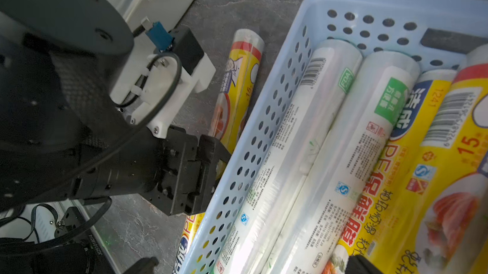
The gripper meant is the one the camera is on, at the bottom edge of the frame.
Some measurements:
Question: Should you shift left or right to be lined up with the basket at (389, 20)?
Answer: right

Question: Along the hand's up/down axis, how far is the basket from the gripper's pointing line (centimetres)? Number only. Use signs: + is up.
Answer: 11.1

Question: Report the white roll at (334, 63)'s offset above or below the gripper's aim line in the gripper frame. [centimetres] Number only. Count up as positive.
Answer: 8.1

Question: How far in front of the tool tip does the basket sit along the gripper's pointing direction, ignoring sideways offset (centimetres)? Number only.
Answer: 12.3

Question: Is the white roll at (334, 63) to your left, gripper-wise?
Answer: no

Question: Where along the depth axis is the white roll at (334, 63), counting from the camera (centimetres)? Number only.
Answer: 18.7

